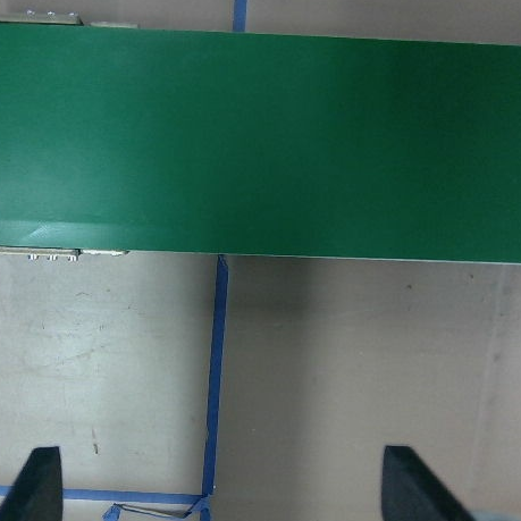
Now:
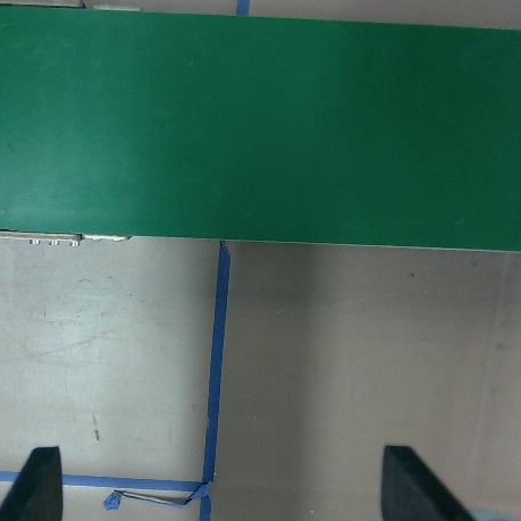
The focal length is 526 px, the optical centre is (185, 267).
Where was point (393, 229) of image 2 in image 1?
[390, 242]
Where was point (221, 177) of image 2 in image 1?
[219, 192]
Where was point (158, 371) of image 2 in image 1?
[157, 384]
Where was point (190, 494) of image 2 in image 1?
[189, 507]
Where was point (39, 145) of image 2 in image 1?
[37, 161]
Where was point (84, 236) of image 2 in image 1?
[82, 251]
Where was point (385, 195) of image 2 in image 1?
[381, 209]
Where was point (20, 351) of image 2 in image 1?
[19, 365]
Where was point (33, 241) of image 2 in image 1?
[31, 256]
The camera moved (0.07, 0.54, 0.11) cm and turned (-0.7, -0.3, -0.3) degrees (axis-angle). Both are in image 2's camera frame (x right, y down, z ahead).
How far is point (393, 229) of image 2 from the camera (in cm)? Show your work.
Same point in image 1: (390, 242)
Lens distortion: small
With the camera's turn undone = (390, 242) rotated by (0.7, 0.3, 0.3) degrees = (393, 237)
Disparity in y = 237 − 229 = 8 px, too small to triangulate
Depth ≈ 37.4 cm
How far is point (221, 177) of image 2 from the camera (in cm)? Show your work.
Same point in image 1: (219, 192)
Lens distortion: small
With the camera's turn undone = (219, 192) rotated by (0.7, 0.3, 0.3) degrees = (222, 186)
Disparity in y = 186 − 177 = 9 px, too small to triangulate
Depth ≈ 36.9 cm
